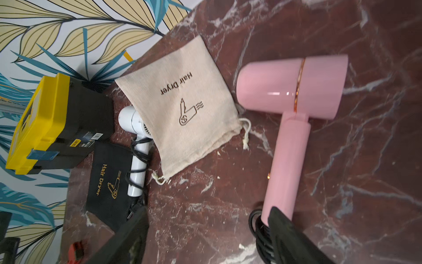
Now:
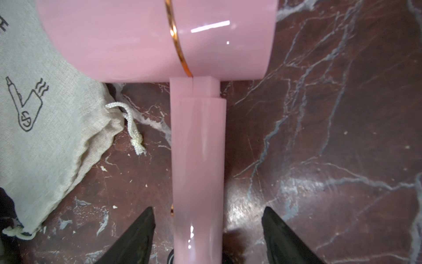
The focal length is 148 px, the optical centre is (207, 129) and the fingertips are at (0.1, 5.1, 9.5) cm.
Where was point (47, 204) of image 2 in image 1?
[184, 164]
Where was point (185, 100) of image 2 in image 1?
[290, 120]
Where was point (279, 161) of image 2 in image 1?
[340, 172]
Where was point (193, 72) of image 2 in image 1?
[297, 110]
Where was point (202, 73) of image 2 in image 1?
[301, 111]
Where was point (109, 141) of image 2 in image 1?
[229, 138]
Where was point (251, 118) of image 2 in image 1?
[322, 142]
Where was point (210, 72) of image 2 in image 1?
[306, 111]
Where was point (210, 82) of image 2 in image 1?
[304, 116]
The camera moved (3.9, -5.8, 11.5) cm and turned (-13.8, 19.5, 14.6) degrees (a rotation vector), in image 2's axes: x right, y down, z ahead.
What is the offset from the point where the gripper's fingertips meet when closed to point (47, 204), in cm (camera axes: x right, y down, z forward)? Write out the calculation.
In image 1: (184, 164)
Lens distortion: small
Without the rotation = (184, 164) rotated by (13.8, -19.5, -14.6) degrees = (136, 141)
Disparity in x = 136 - 47 = 89 px
Pixels from centre = 136 - 207 = -71 px
Depth = (focal length · move right - pixels from centre · move ahead) / disparity = (148 · 3.9 - (-71) · 11.5) / 89 = (577.2 - (-816.5)) / 89 = 1393.7 / 89 = 15.7 cm
Right of the camera ≈ -16.9 cm
Down from the camera ≈ 7.4 cm
Offset = (right, down, depth) - fingertips = (-16.9, 7.4, 15.7) - (0.1, 5.1, 9.5) = (-17.0, 2.3, 6.2) cm
Would the fingertips close on that exact spot? no
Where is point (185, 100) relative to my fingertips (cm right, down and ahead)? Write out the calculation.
In image 1: (290, 120)
Lens distortion: small
Without the rotation = (290, 120) rotated by (13.8, -19.5, -14.6) degrees = (227, 73)
Disparity in x = 227 - 185 = 42 px
Pixels from centre = 227 - 207 = 20 px
Depth = (focal length · move right - pixels from centre · move ahead) / disparity = (148 · 3.9 - 20 · 11.5) / 42 = (577.2 - 230) / 42 = 347.2 / 42 = 8.3 cm
Right of the camera = (x - centre x) · depth / focal length = (185 - 207) · 8.3 / 148 = -1.2 cm
Down from the camera = (y - centre y) · depth / focal length = (100 - 129) · 8.3 / 148 = -1.6 cm
Offset = (right, down, depth) - fingertips = (-1.2, -1.6, 8.3) - (0.1, 5.1, 9.5) = (-1.3, -6.7, -1.2) cm
Would the fingertips close on that exact spot? no
